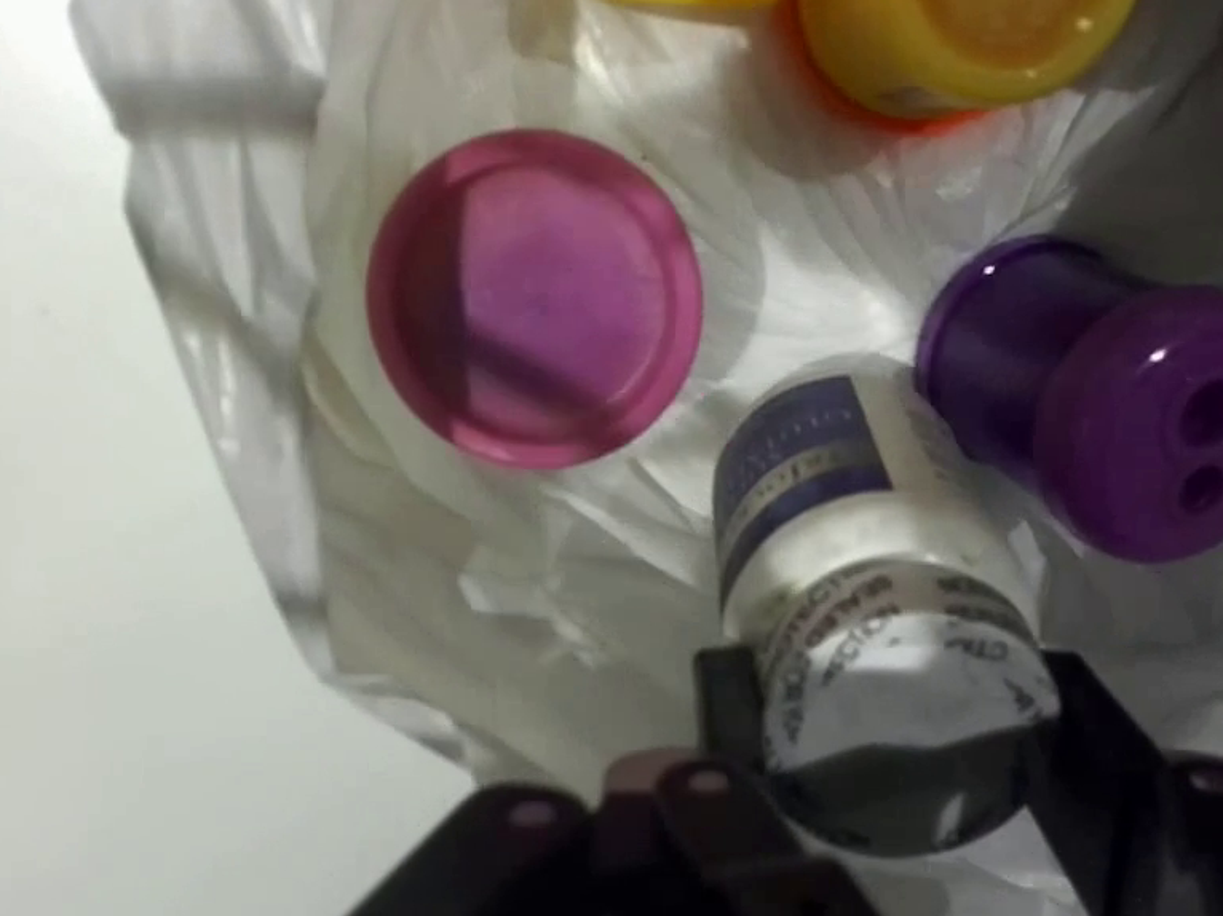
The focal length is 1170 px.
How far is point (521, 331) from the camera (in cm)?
17.9
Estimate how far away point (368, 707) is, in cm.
26.8
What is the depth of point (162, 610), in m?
0.259
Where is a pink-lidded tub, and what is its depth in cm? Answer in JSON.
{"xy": [535, 299], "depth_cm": 17.8}
